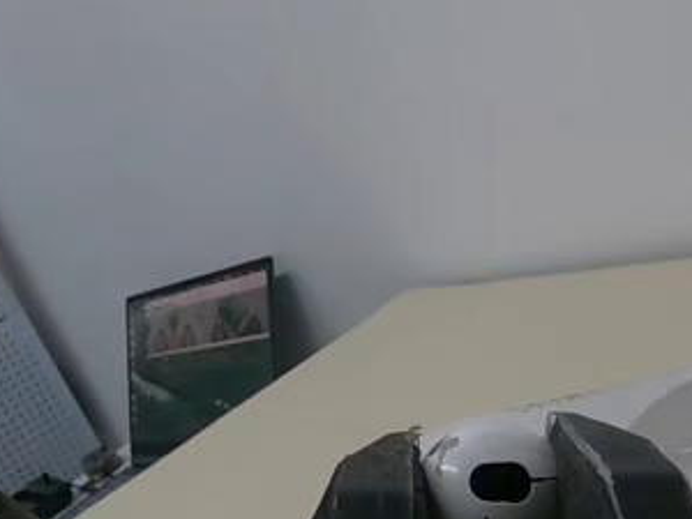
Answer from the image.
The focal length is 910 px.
How far does the camera sit from the white earbud at column 490, row 483 in millimeters? Return JSON. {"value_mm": 91}
Between point column 247, row 111 and point column 520, row 425, which is further from where the shot was taken? Return JSON. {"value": "point column 247, row 111"}
How far would I have to move to get from point column 328, row 174 to the white earbud at column 490, row 483 in a straight line in millimeters? Return JSON. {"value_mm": 786}
Please tell me the depth of point column 264, row 139 as seen from the camera. (in millimeters) Return JSON. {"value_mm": 907}
